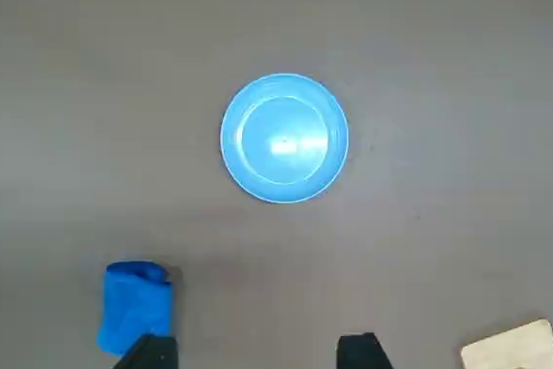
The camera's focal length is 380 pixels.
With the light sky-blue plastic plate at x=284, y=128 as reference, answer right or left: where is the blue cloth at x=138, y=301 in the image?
Left

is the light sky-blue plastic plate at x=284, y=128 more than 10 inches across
No

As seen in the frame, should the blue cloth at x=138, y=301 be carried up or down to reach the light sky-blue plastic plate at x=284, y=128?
Up

